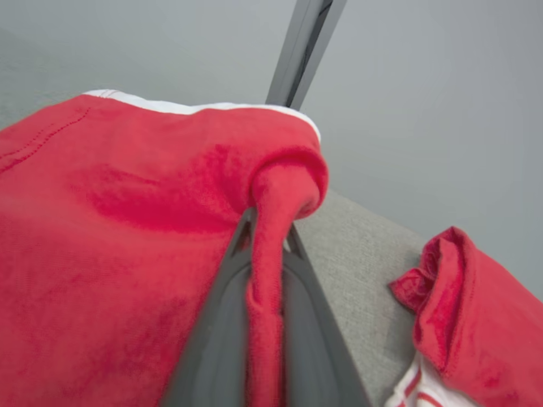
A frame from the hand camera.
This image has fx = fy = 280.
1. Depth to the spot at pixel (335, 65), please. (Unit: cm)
43.2 centimetres
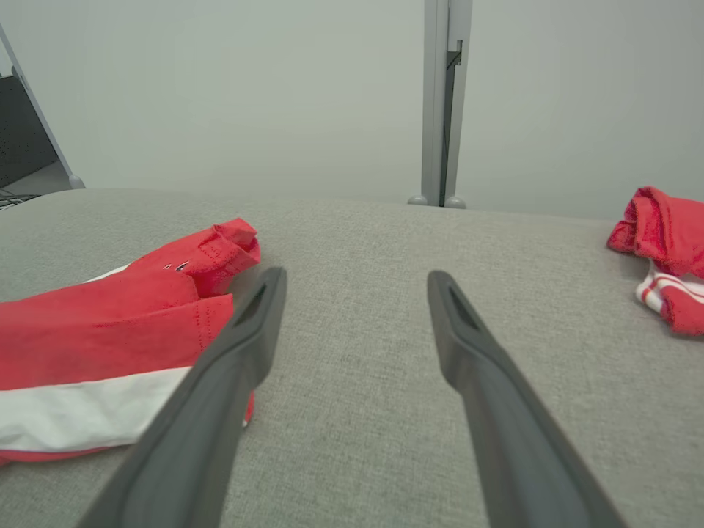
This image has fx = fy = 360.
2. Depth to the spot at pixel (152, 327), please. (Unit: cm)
18.3 centimetres
